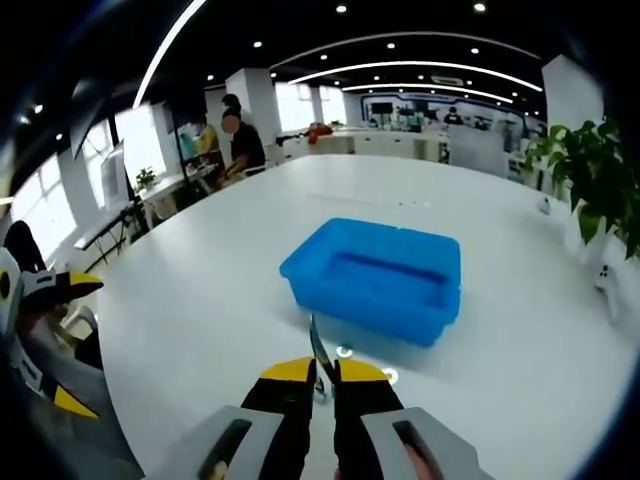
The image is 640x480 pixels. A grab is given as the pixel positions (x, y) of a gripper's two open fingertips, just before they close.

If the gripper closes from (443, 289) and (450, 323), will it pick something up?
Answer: No

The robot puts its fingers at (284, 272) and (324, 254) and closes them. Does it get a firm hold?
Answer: No

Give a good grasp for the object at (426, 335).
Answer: [[423, 292], [472, 303]]

